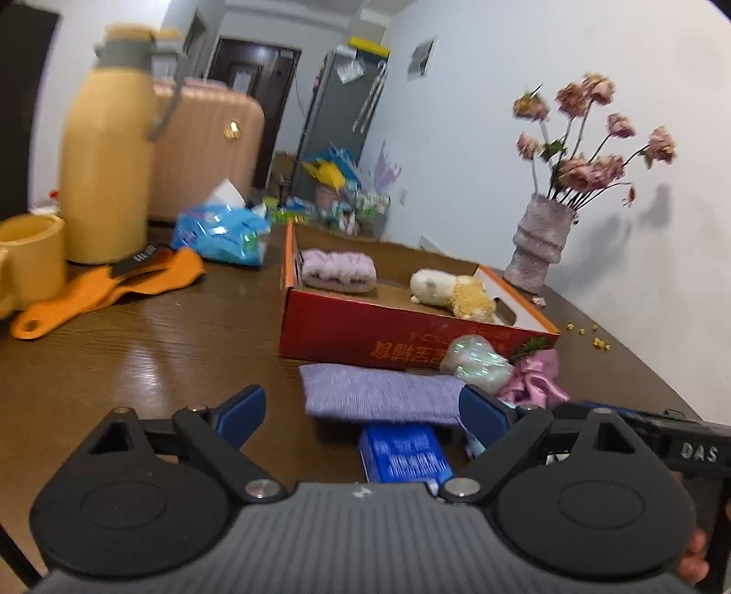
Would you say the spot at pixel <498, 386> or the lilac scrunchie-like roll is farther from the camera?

the lilac scrunchie-like roll

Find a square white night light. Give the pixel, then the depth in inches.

I can't tell, because I don't see any square white night light.

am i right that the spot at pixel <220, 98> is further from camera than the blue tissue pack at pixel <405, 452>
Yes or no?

yes

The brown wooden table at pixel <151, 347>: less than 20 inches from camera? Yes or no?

yes

